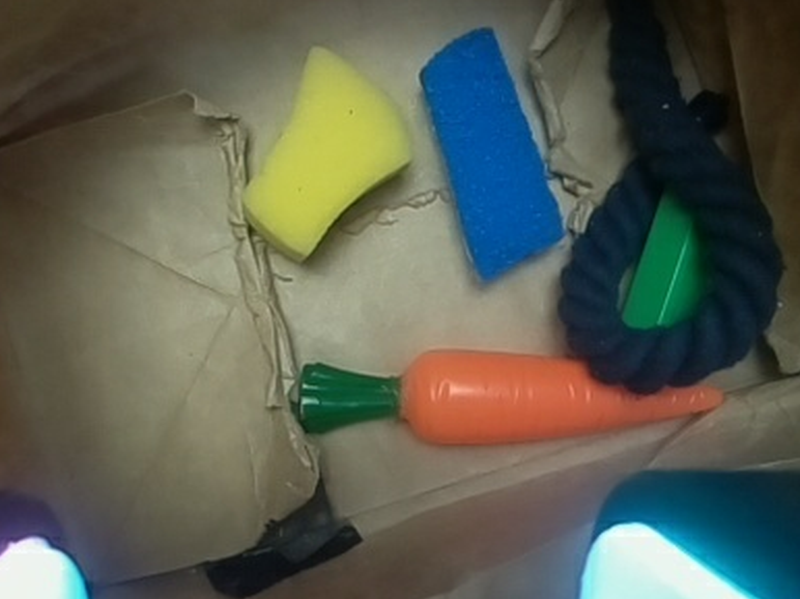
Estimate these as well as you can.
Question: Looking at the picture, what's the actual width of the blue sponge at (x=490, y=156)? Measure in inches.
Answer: 1.1

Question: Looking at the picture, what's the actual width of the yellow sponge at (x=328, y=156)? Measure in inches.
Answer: 1.2

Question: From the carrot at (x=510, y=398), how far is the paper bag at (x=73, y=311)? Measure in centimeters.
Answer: 14.3

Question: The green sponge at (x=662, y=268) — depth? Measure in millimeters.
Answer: 194

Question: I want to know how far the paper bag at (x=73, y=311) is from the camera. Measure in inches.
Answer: 9.0

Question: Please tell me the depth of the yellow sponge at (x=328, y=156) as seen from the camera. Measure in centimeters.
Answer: 19.5

